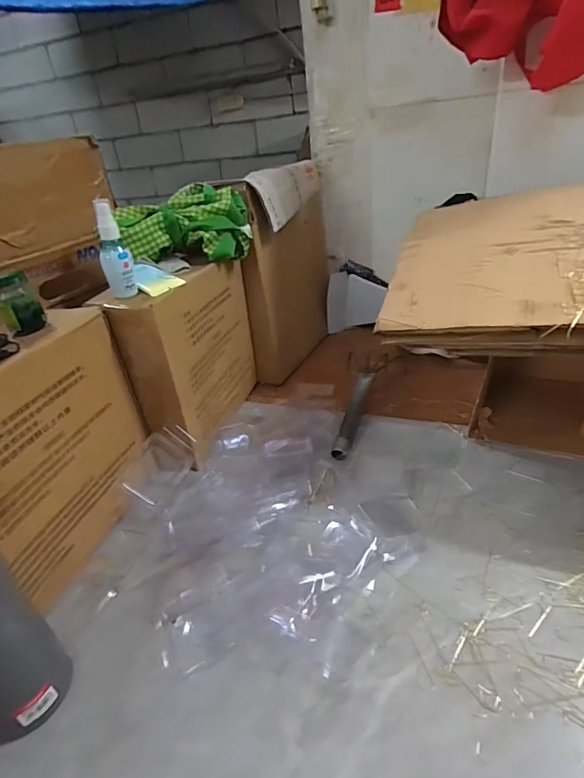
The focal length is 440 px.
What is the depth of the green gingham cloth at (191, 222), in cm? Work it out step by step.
Edges: (120, 236), (248, 217)
Actual span ≈ 20.1 cm
Span in the image = √((248 − 120)² + (236 − 217)²) = 129 px
Distance from the camera = focal length × actual span ÷ span in the image = 440 × 20.1 ÷ 129 = 68.6 cm
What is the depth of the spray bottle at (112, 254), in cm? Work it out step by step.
Edges: (101, 198), (126, 299)
Actual span ≈ 13.2 cm
Span in the image = √((126 − 101)² + (299 − 198)²) = 104 px
Distance from the camera = focal length × actual span ÷ span in the image = 440 × 13.2 ÷ 104 = 55.8 cm
